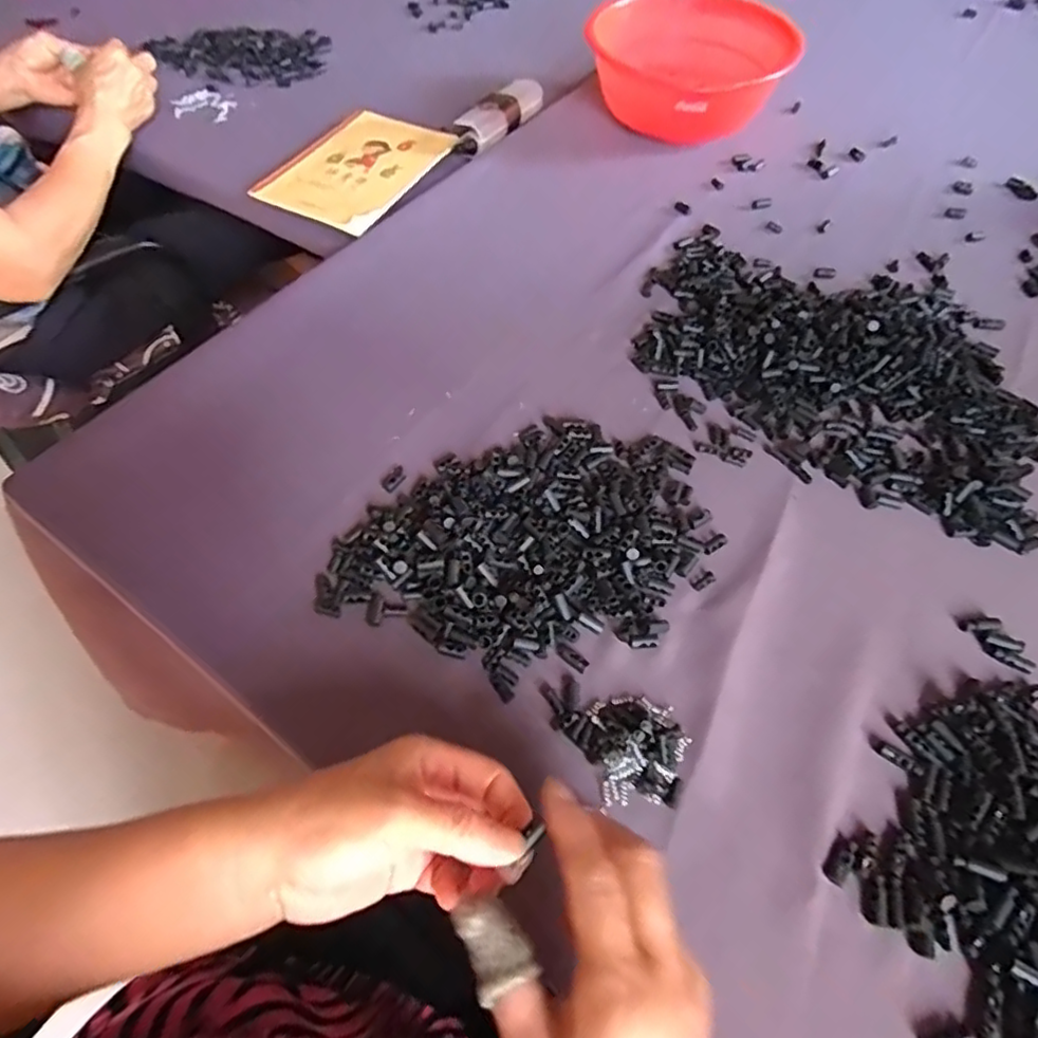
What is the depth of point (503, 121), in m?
0.733
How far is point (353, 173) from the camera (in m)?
0.704
